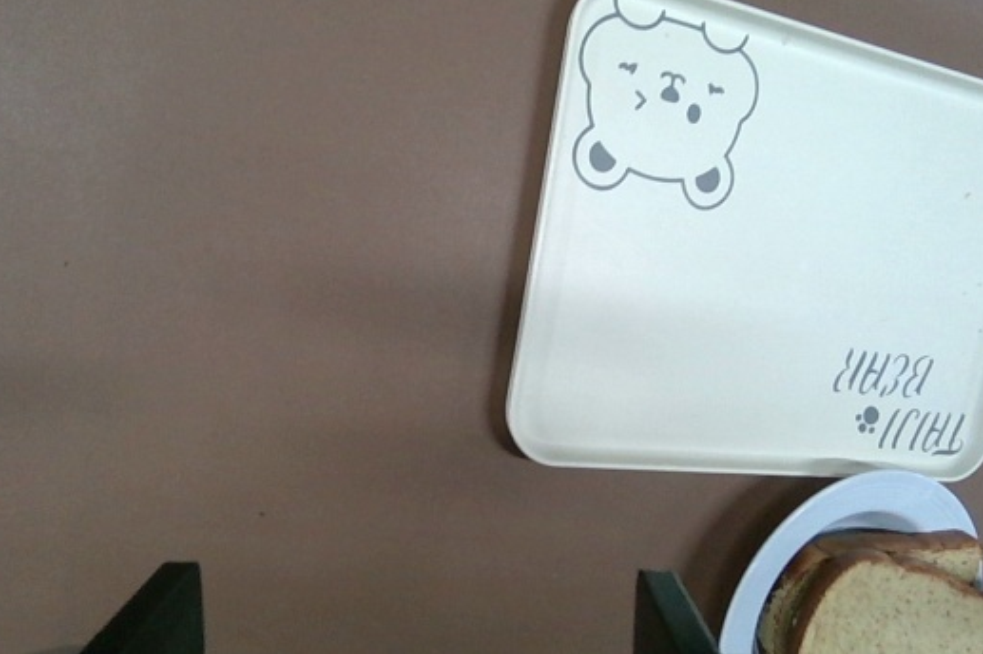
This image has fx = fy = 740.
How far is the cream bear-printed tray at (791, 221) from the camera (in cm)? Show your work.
True size ≈ 26.8 cm
Opposite edges: (754, 472), (826, 33)
Apparent size = √((826 - 754)² + (472 - 33)²) = 445 px
Depth = focal length · true size / apparent size = 740 · 26.8 / 445 = 44.6 cm
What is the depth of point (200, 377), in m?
0.355
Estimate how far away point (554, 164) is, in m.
0.391
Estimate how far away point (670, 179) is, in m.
0.414
